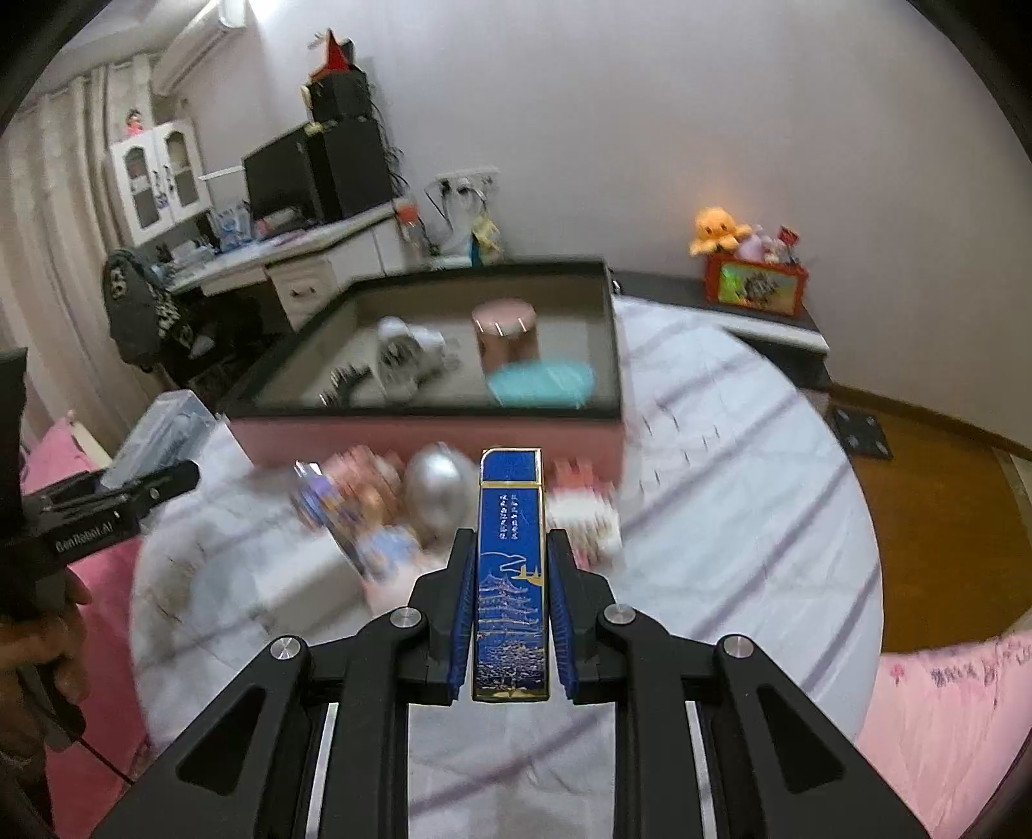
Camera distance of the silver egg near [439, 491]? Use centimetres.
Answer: 19.9 centimetres
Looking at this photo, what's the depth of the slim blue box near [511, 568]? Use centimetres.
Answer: 9.9 centimetres
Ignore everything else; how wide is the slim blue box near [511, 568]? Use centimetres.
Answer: 1.7 centimetres
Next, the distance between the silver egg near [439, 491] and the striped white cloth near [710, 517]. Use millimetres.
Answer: 147 millimetres
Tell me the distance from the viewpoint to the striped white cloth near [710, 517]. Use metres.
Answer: 0.197 metres
